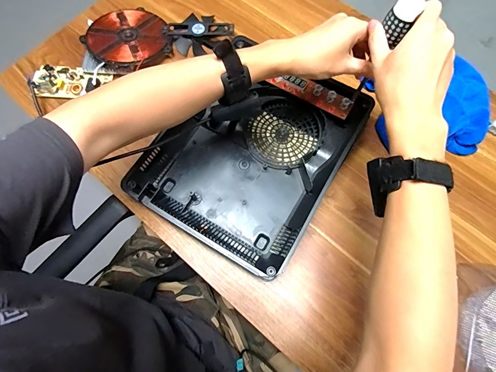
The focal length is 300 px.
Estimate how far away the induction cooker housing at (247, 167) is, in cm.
48.9
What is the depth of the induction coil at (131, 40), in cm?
58.8
